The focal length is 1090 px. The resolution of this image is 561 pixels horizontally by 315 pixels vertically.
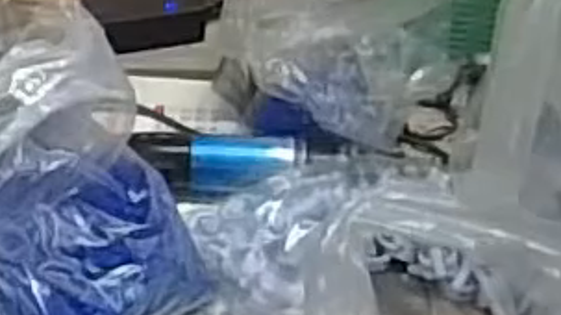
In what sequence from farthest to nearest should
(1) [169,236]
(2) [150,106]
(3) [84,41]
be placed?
(2) [150,106] → (1) [169,236] → (3) [84,41]

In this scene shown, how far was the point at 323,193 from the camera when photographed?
0.726 meters

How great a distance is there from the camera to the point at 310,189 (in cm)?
72.5

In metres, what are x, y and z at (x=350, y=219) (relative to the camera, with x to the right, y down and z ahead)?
(0.037, 0.033, 0.573)

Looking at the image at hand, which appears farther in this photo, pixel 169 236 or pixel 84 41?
pixel 169 236

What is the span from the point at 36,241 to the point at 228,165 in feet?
0.599

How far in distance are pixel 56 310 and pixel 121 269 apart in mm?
46

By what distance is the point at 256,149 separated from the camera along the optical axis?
738 mm

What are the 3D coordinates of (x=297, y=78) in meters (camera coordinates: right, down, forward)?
(0.010, -0.051, 0.714)

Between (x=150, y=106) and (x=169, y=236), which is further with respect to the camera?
(x=150, y=106)

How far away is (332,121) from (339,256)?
0.154m

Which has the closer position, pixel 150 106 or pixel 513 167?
pixel 513 167

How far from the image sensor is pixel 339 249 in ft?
1.905

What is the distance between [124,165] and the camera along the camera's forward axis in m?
0.599

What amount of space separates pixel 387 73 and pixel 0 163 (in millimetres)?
346

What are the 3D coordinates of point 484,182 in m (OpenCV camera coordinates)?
(0.112, 0.014, 0.610)

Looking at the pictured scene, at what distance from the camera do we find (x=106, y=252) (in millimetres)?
591

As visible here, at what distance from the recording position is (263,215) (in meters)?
0.684

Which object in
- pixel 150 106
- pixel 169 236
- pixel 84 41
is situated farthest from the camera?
pixel 150 106

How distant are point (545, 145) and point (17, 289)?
331 millimetres

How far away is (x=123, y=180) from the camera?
0.597 metres

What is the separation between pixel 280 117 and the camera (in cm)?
78.0

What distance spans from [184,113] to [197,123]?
1.3 centimetres
